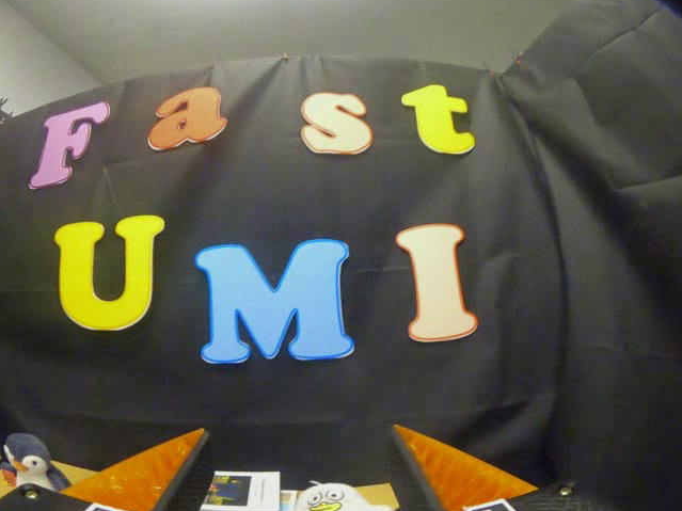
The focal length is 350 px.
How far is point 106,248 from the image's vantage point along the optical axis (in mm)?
793

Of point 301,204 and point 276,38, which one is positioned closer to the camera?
point 301,204

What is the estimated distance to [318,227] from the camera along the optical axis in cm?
84.3

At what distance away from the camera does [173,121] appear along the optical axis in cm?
91.2

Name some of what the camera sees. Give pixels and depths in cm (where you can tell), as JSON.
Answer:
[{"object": "black cloth wall", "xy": [620, 325]}, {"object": "plush penguin", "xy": [30, 463], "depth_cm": 34.1}]

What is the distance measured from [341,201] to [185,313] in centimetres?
49.4

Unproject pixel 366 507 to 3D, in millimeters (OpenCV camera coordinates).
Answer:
(54, 438, 405)

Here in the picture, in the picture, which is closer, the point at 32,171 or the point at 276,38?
the point at 32,171

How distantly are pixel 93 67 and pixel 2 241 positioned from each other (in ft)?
3.95

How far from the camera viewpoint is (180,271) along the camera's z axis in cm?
79.5

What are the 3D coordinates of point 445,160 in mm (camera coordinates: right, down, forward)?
(289, -302, 905)

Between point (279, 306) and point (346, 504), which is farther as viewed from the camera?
point (279, 306)

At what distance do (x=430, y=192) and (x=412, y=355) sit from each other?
46.9 cm

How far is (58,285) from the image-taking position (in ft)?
2.47

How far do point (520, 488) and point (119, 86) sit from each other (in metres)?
1.46

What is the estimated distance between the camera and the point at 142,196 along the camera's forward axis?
837 millimetres

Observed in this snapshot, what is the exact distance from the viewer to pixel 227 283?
0.80 meters

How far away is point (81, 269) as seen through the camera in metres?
0.77
